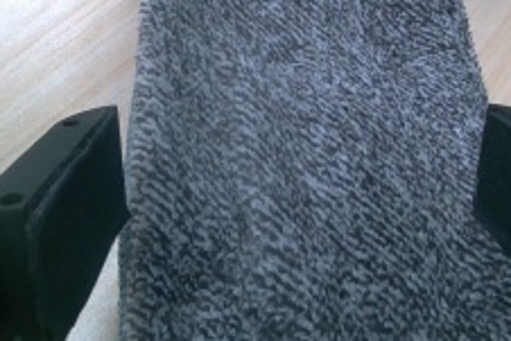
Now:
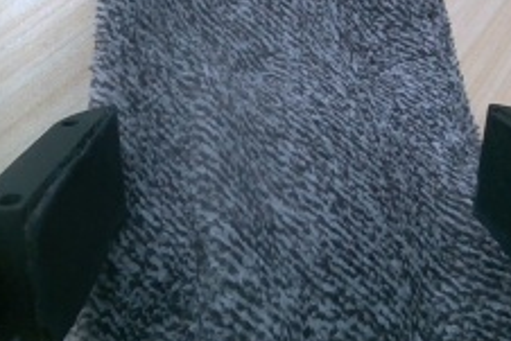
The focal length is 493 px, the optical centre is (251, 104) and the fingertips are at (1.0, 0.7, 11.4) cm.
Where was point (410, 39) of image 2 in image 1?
[430, 33]
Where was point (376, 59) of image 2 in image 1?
[398, 52]
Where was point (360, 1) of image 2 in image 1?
out of view
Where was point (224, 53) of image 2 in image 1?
[257, 45]
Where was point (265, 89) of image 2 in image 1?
[296, 78]
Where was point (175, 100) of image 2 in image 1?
[214, 87]
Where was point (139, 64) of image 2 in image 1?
[181, 54]
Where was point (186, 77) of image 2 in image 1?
[224, 67]
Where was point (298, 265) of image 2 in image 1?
[332, 235]
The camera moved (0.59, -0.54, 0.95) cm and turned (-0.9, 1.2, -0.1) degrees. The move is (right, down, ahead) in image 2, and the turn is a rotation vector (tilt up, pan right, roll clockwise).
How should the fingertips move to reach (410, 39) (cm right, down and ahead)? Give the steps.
In image 1: (430, 33)
Lens distortion: small
Corrected for the turn = (430, 33) rotated by (0.9, -1.2, 0.1) degrees = (419, 26)
Disparity in y = 26 − 39 = -13 px
Pixels from centre = 26 − 104 = -78 px
Depth = (focal length × move down − pixels from centre × move ahead) ÷ disparity = (493 × (-0.54) − (-78) × 0.95) ÷ (-13) = (-266.22 − (-74.1)) ÷ (-13) = -192.12 ÷ (-13) = 14.8 cm
Right of the camera = (x − centre x) × depth ÷ focal length = (410 − 251) × 14.8 ÷ 493 = 4.8 cm
Down from the camera = (y − centre y) × depth ÷ focal length = (39 − 104) × 14.8 ÷ 493 = -2.0 cm
Offset = (right, down, depth) − fingertips = (4.8, -2.0, 14.8) − (1.0, 0.7, 11.4) = (3.8, -2.7, 3.4) cm
Is that point where the fingertips would close? no
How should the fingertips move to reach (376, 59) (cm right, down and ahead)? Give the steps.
In image 1: (398, 52)
Lens distortion: small
Corrected for the turn = (398, 52) rotated by (0.9, -1.2, 0.1) degrees = (387, 45)
Disparity in y = 45 − 59 = -14 px
Pixels from centre = 45 − 104 = -59 px
Depth = (focal length × move down − pixels from centre × move ahead) ÷ disparity = (493 × (-0.54) − (-59) × 0.95) ÷ (-14) = (-266.22 − (-56.05)) ÷ (-14) = -210.17 ÷ (-14) = 15.0 cm
Right of the camera = (x − centre x) × depth ÷ focal length = (376 − 251) × 15.0 ÷ 493 = 3.8 cm
Down from the camera = (y − centre y) × depth ÷ focal length = (59 − 104) × 15.0 ÷ 493 = -1.4 cm
Offset = (right, down, depth) − fingertips = (3.8, -1.4, 15.0) − (1.0, 0.7, 11.4) = (2.8, -2.1, 3.6) cm
Is that point where the fingertips would close? no
